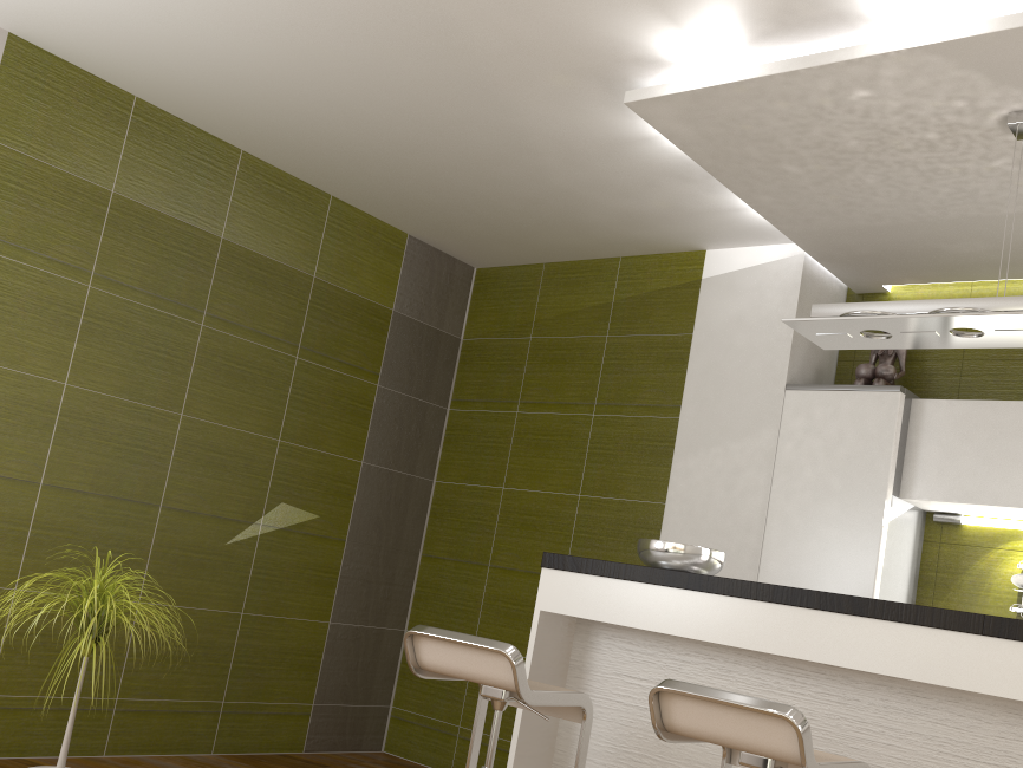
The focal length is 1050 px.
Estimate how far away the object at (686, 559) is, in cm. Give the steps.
Endpoints: (637, 550), (723, 563)
Physical size ≈ 29.9 cm
Size in the image = √((723 − 637)² + (563 − 550)²) = 87 px
Depth = focal length × physical size / size in the image = 1050 × 29.9 / 87 = 360.9 cm
